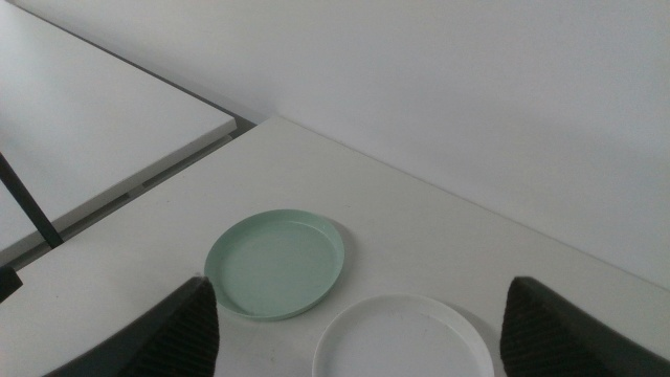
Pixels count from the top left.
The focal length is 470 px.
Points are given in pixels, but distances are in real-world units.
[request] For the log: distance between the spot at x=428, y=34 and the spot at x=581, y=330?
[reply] 21.7 inches.
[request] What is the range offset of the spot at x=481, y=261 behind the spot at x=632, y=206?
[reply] 3.2 inches.
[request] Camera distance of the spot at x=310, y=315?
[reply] 22.5 inches.
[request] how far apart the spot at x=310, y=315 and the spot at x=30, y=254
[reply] 17.2 inches.
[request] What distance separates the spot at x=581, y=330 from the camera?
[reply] 3.5 inches.
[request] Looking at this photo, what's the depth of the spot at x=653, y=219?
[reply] 20.7 inches.
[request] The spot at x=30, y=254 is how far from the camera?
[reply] 27.4 inches.
